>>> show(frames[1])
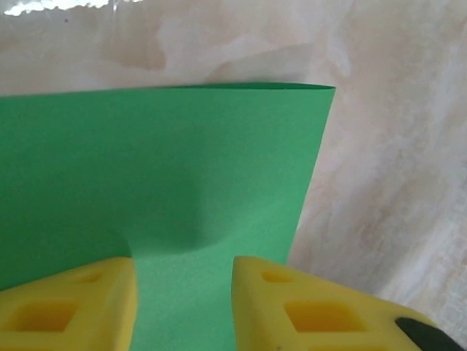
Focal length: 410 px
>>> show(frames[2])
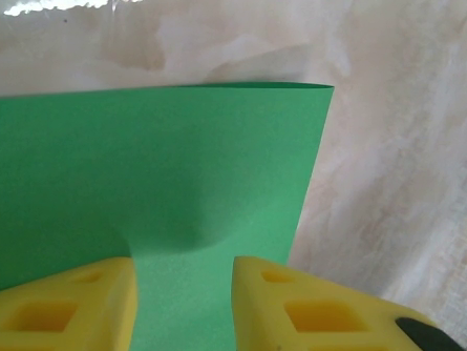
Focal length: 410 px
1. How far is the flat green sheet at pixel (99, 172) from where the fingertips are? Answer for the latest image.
Approximately 33 millimeters.
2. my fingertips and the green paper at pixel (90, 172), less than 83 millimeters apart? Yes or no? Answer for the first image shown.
Yes.
